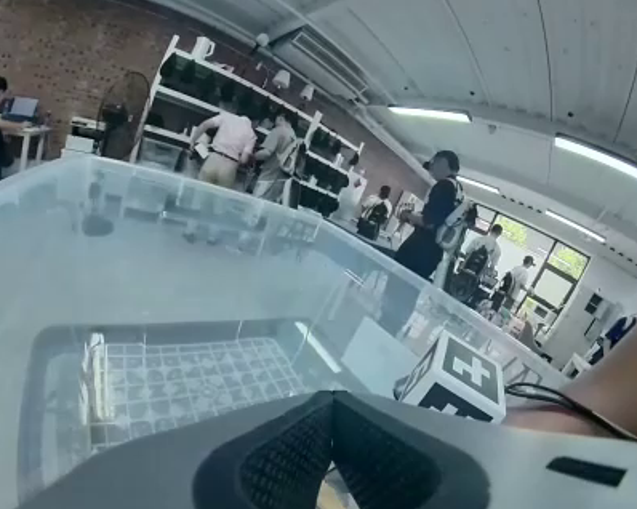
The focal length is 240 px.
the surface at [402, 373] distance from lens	1.0 feet
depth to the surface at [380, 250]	6.6 feet
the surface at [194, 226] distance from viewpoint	1.1 feet
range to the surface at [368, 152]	14.3 feet
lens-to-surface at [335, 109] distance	12.4 feet
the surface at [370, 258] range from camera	1.3 feet
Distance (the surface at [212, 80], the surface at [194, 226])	9.6 feet
